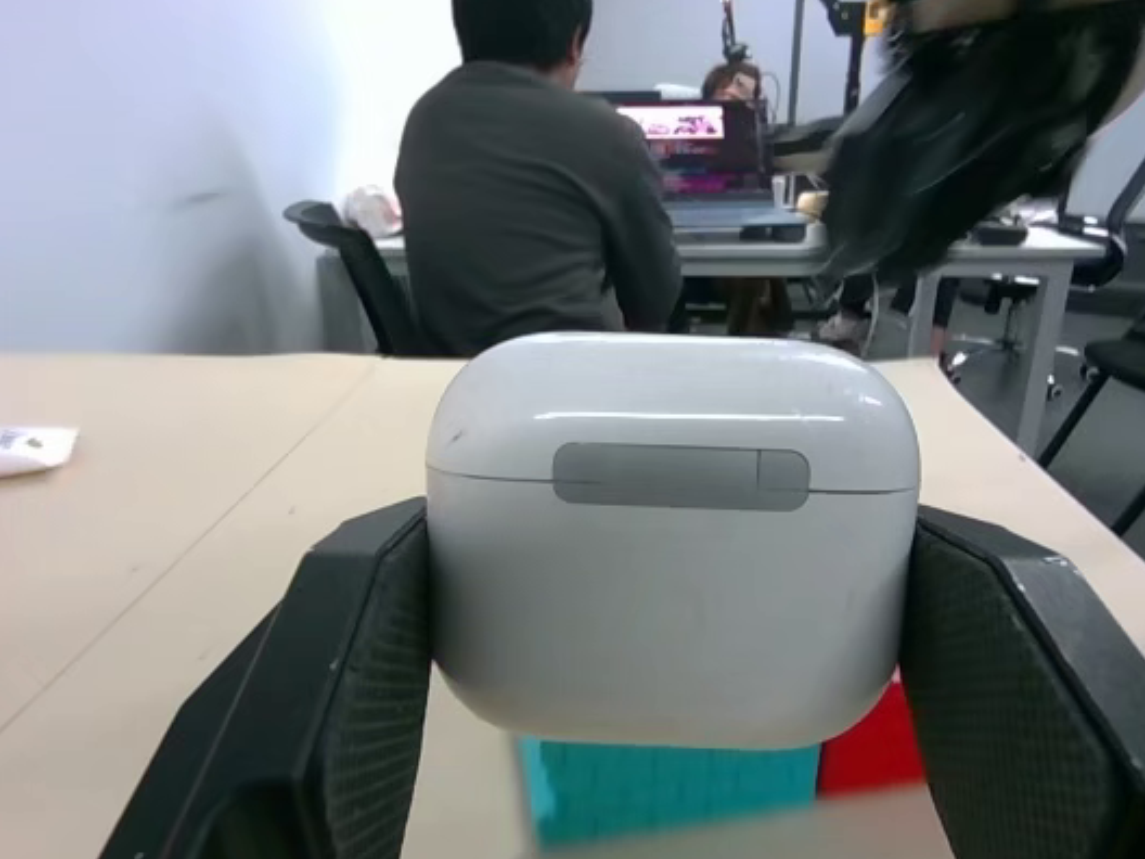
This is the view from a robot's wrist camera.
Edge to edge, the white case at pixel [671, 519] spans 5.0 cm.
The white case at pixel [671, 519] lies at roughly 8.6 cm from the camera.
